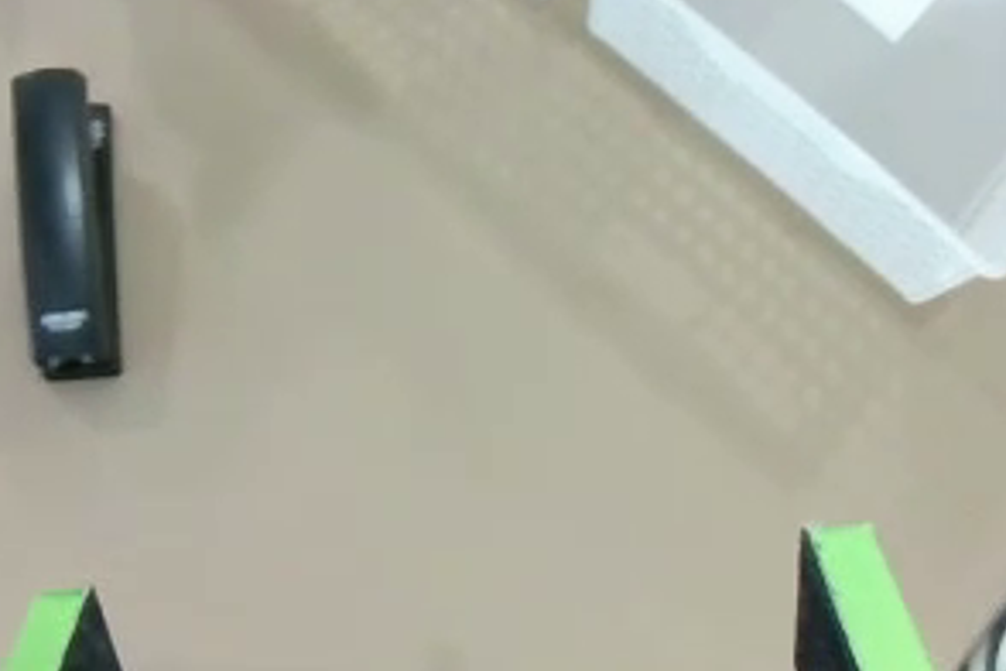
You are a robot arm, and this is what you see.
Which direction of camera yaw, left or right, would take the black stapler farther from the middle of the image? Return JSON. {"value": "right"}
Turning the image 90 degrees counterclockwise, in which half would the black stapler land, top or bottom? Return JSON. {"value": "bottom"}
